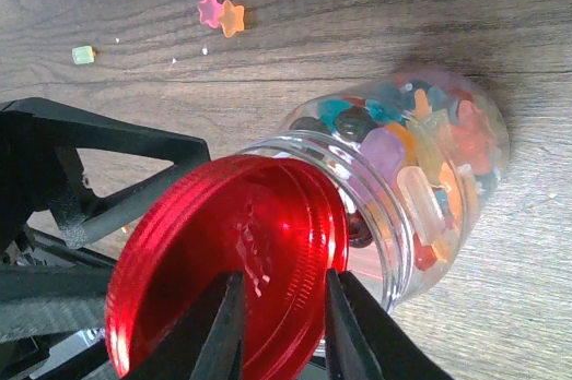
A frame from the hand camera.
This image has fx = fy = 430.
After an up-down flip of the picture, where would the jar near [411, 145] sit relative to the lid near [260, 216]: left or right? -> Right
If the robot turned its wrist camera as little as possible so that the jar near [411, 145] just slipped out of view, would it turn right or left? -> Left
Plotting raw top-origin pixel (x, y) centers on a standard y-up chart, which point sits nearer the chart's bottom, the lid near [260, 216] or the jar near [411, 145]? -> The jar
